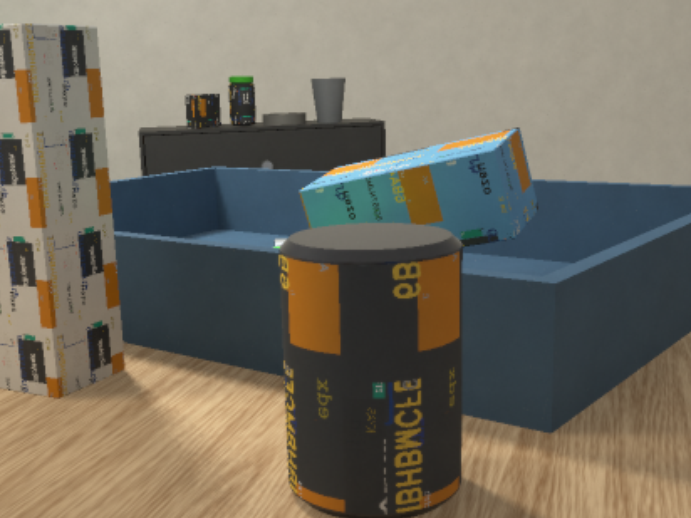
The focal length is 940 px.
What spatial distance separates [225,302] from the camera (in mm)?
578

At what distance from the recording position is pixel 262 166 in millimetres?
2114

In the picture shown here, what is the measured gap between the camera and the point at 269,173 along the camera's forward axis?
3.444 ft

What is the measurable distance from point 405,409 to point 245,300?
0.225 m

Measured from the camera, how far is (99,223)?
552 mm

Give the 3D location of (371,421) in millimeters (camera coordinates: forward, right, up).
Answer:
(361, 10, -62)

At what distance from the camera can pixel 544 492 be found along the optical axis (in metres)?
0.398

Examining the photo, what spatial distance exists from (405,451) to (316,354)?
51mm

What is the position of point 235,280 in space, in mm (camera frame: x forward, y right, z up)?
(570, -67, -13)

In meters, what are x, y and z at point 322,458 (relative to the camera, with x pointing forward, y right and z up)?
(0.371, -0.009, -0.079)

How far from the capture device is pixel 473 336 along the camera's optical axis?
0.479 metres

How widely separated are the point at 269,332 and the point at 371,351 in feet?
0.699

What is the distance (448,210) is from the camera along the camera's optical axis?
2.177 ft

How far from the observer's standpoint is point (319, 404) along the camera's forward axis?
367 mm

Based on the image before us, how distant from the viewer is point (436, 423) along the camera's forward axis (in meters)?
0.371
